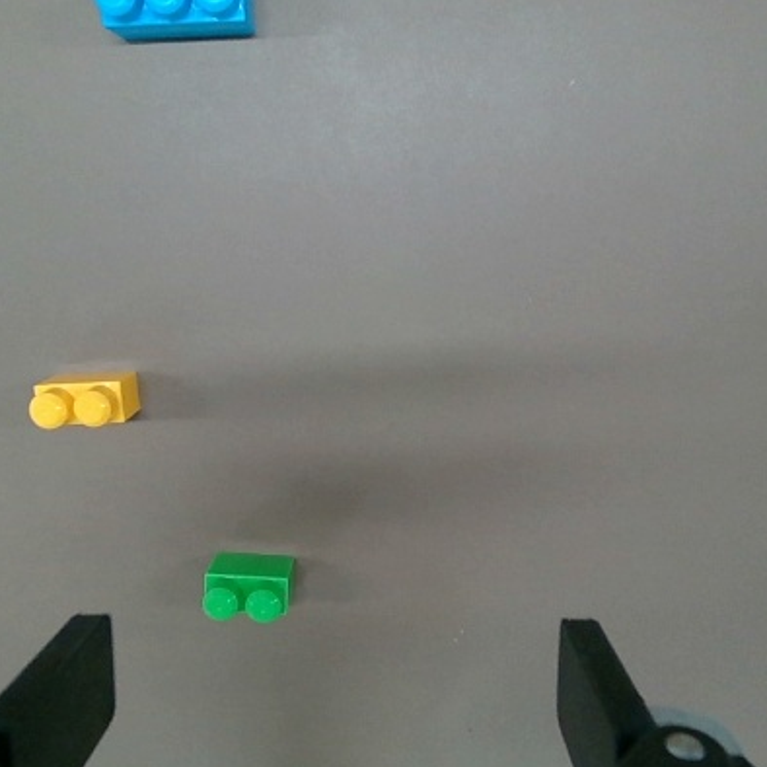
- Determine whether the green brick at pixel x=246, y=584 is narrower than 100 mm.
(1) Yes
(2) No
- 1
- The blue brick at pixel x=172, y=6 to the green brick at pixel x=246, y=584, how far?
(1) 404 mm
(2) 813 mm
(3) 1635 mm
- 1
